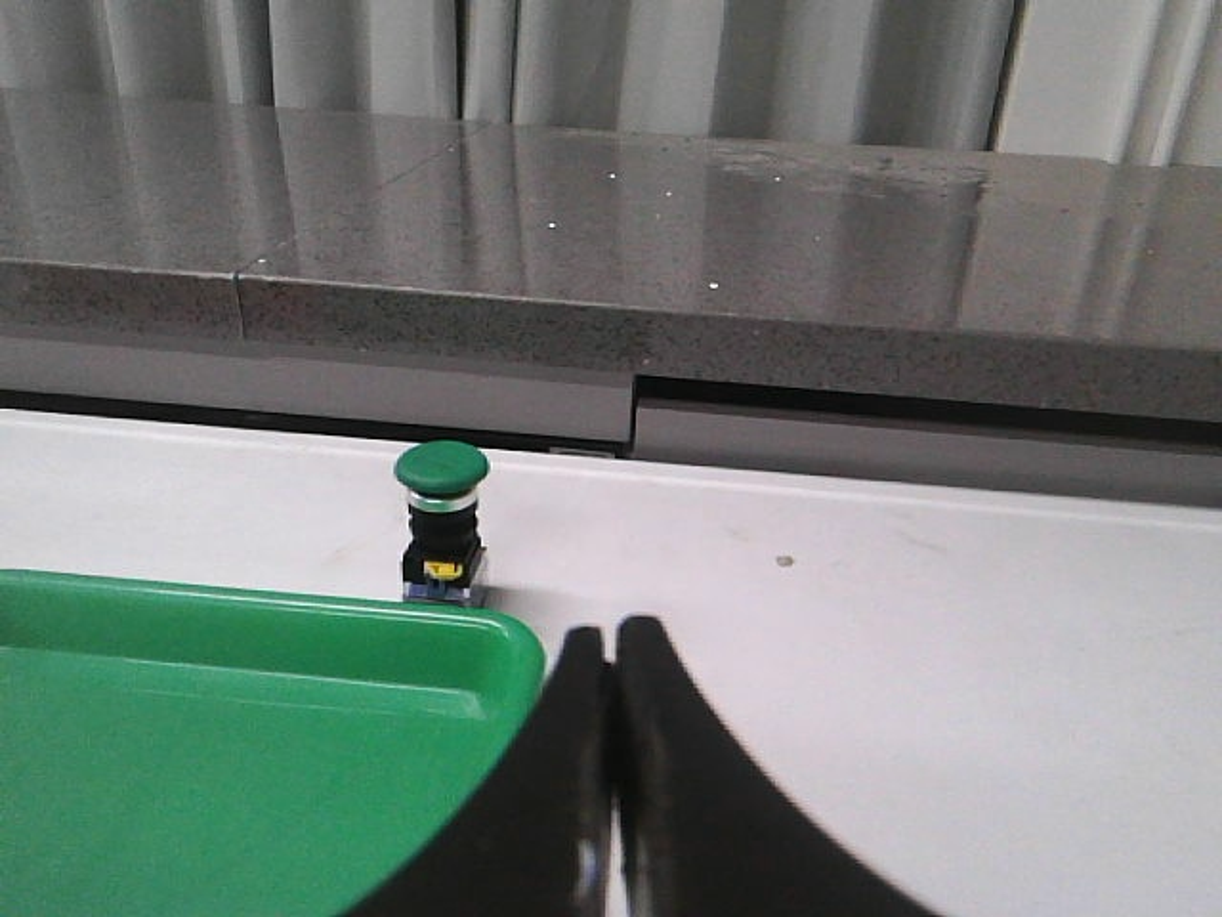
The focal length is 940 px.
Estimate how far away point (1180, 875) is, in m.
0.313
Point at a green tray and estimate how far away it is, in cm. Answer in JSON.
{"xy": [218, 749], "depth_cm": 34.0}
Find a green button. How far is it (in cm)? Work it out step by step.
Position in the image: (443, 467)
Endpoints: (396, 468), (487, 468)
Apparent size = 487 - 396 = 91 px
True size ≈ 3.7 cm
Depth = focal length * true size / apparent size = 940 * 3.7 / 91 = 38.2 cm
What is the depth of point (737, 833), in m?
0.070
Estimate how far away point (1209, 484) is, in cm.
53.3
